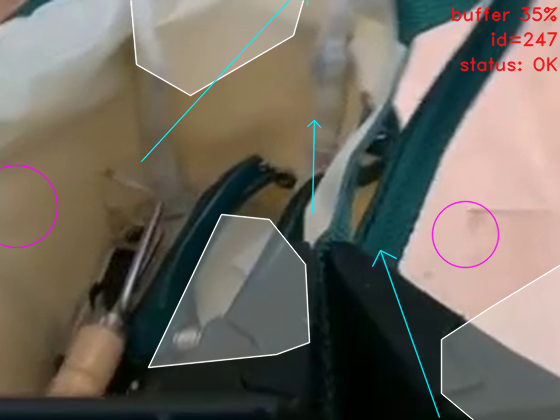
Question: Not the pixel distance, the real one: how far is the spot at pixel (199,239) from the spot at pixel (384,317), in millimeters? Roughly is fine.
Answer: 119 mm

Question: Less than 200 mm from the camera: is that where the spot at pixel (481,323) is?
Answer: No

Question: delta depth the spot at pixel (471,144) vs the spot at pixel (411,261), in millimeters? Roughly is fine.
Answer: 47 mm

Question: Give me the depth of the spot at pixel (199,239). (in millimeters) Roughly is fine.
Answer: 190 mm

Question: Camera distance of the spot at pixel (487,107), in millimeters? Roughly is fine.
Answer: 346 mm

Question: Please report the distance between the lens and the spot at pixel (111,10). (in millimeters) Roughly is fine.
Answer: 166 mm

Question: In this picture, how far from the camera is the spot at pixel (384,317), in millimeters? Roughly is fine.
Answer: 77 mm

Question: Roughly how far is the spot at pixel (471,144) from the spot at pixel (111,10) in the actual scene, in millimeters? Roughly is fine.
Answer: 218 mm

